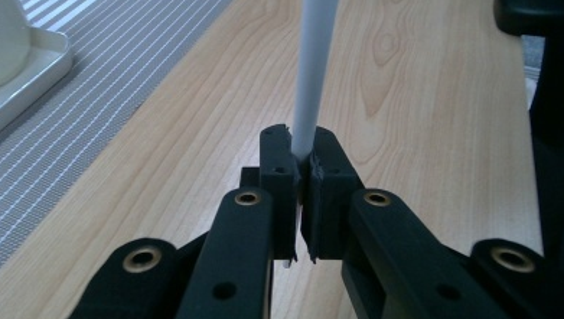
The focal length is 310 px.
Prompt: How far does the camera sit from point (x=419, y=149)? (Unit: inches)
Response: Approximately 8.1 in.

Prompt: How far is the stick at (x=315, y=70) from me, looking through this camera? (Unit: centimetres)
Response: Approximately 7.3 cm.

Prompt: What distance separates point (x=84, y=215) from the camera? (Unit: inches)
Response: Approximately 7.4 in.

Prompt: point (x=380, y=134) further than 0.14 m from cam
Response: Yes.

